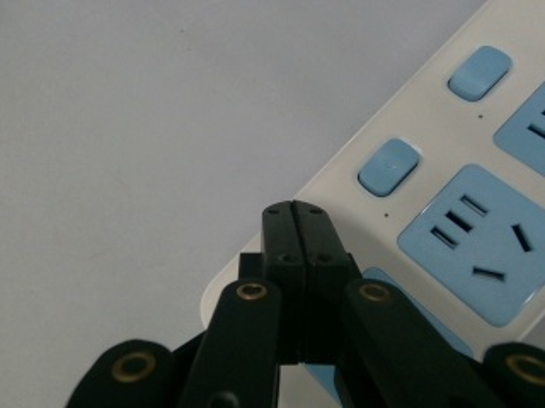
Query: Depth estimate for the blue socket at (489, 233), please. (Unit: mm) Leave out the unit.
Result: 104
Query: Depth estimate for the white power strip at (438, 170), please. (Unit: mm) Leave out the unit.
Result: 111
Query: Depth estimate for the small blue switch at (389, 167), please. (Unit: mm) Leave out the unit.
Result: 111
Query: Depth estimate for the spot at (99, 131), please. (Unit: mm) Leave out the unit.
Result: 171
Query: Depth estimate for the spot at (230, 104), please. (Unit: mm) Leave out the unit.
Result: 161
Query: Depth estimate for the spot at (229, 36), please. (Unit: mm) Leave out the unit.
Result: 172
